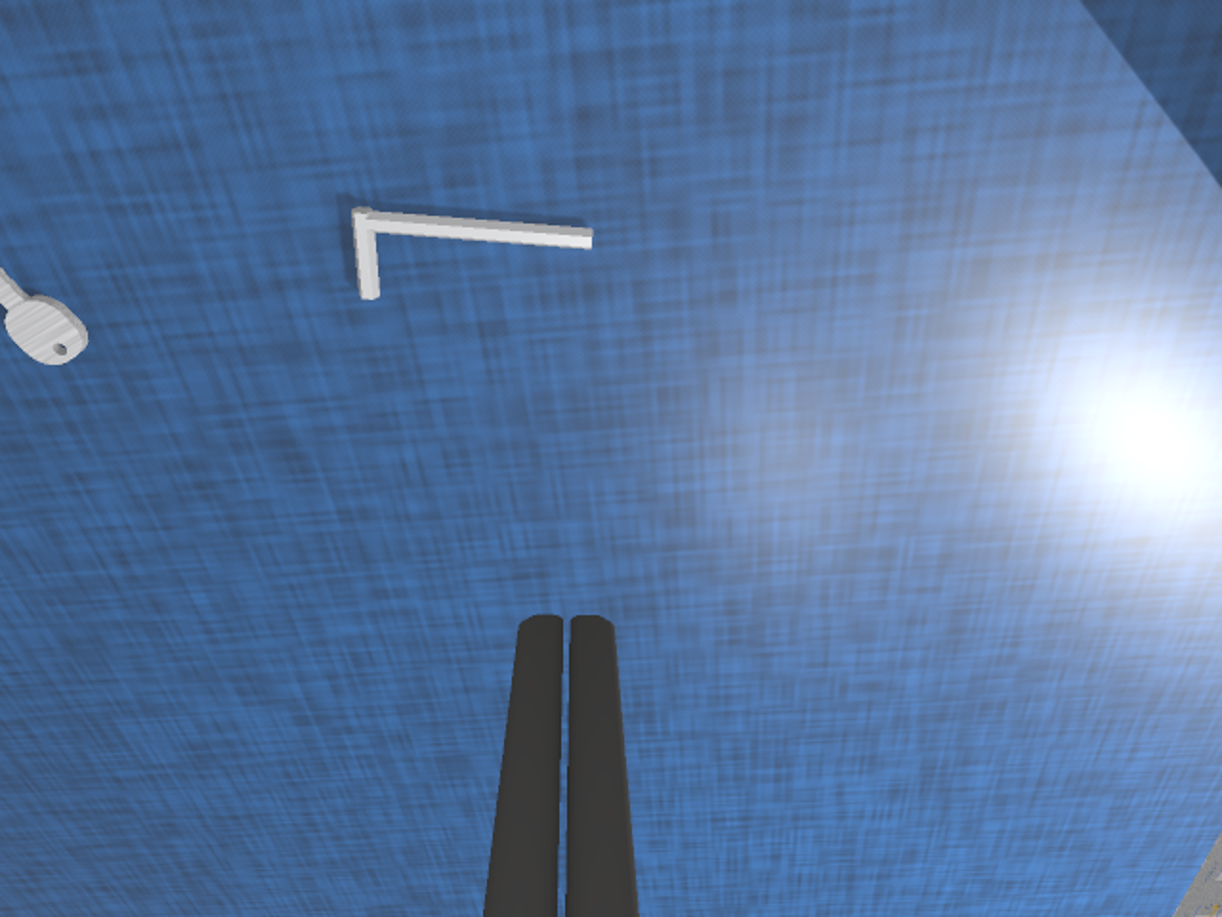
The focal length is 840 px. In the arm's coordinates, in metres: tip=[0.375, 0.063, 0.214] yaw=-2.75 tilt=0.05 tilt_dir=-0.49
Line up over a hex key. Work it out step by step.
Hex key: at (447, 230)
Where the gripper would land: (588, 258)
Error right in the image ≈ -0.038 m
Error up in the image ≈ 0.008 m
Image right, in the arm's axes = (cos(yaw), sin(yaw)) = (cos(-2.75), sin(-2.75)) = (-0.924, -0.382)
Image up, in the arm's axes = (-sin(yaw), cos(yaw)) = (0.382, -0.924)
Move = error right * image right + error up * image up = -0.038 * (-0.924, -0.382) + 0.008 * (0.382, -0.924) = (0.038, 0.007) m
Target = tip + move = (0.375, 0.063) + (0.038, 0.007) = (0.413, 0.070) m
Distance to move = sqrt(0.038^2 + 0.007^2) = 0.039 m
Lined up to begin with (within 0.02 m)? 0.039 >= 0.02, so no
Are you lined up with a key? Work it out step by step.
Key: at (41, 325)
Where the gripper would land: (588, 258)
Error right in the image ≈ -0.157 m
Error up in the image ≈ -0.026 m
Image right, in the arm's axes = (cos(yaw), sin(yaw)) = (cos(-2.75), sin(-2.75)) = (-0.924, -0.382)
Image up, in the arm's axes = (-sin(yaw), cos(yaw)) = (0.382, -0.924)
Move = error right * image right + error up * image up = -0.157 * (-0.924, -0.382) + (-0.026) * (0.382, -0.924) = (0.135, 0.084) m
Target = tip + move = (0.375, 0.063) + (0.135, 0.084) = (0.510, 0.147) m
Distance to move = sqrt(0.135^2 + 0.084^2) = 0.159 m
Lined up (within 0.02 m)? 0.159 >= 0.02, so no
